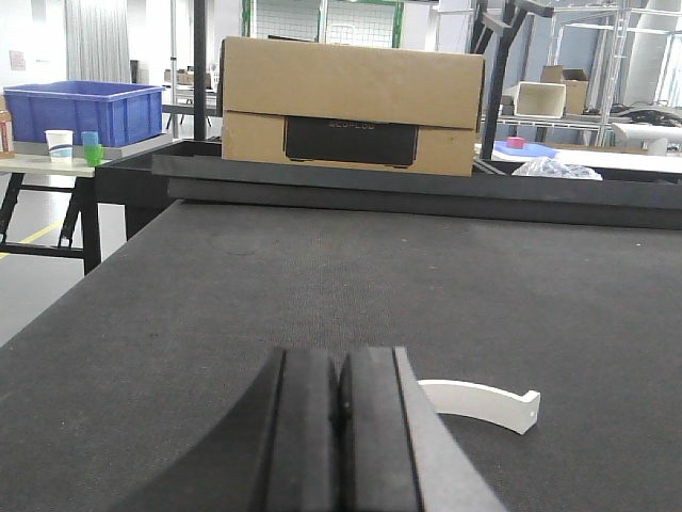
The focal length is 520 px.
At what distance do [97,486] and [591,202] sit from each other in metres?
0.90

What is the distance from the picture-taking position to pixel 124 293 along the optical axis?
0.56m

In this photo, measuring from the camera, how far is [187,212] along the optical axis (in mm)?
877

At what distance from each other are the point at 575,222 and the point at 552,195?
0.07 m

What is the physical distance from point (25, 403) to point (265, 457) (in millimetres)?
374

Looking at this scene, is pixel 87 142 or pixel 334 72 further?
pixel 87 142

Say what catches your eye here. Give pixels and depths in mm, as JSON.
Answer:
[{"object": "green cup", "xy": [94, 154], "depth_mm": 1317}, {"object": "large cardboard box", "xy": [352, 108], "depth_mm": 924}, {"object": "blue bin", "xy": [80, 109], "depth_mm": 1431}, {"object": "PVC pipe", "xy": [480, 402], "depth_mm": 383}, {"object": "white cup", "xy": [61, 143], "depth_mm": 1363}]

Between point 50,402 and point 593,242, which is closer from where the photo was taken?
point 50,402

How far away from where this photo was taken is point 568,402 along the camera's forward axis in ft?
1.37

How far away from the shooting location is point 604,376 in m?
0.46

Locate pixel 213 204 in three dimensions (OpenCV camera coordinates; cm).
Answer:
(-20.8, -5.1, 93.9)

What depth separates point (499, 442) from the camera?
0.36 m

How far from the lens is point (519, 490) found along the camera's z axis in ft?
1.05

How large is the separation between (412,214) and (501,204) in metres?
0.16

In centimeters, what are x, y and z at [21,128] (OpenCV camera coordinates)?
(-83.8, -28.3, 144.1)

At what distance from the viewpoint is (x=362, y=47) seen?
3.077 ft

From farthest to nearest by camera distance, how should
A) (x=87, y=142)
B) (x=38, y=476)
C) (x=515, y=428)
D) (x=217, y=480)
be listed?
(x=87, y=142), (x=515, y=428), (x=38, y=476), (x=217, y=480)

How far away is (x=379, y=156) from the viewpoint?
0.94 meters
